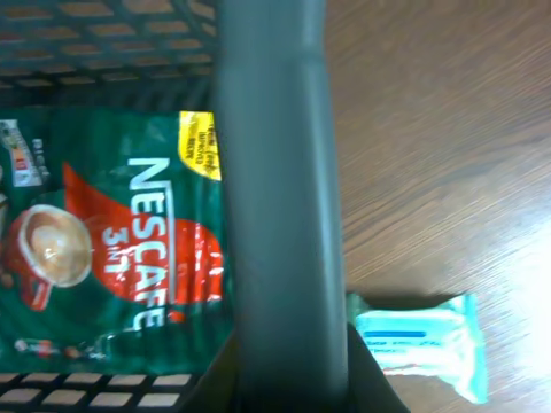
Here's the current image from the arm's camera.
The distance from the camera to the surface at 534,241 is 30.9 cm.
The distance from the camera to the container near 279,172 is 5.6 cm.
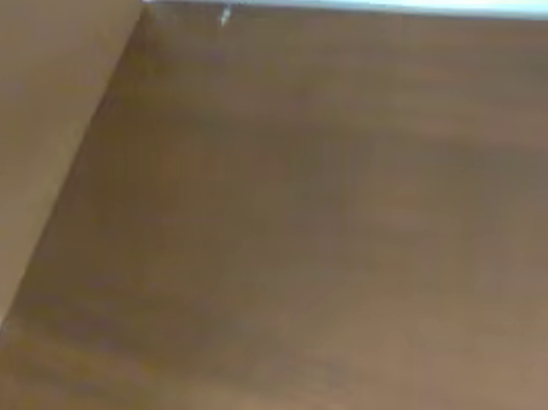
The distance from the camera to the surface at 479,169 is 60.4 cm.
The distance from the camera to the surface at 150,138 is 72.6 cm.
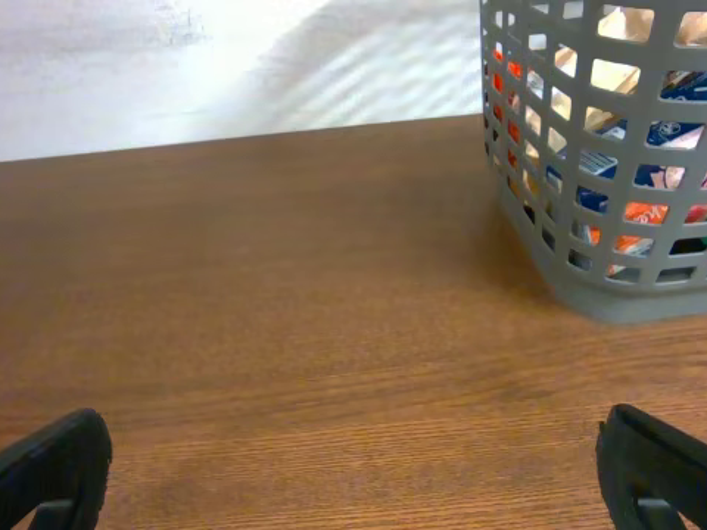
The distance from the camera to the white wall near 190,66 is 55.8 cm.
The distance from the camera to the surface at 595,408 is 26.7 cm.
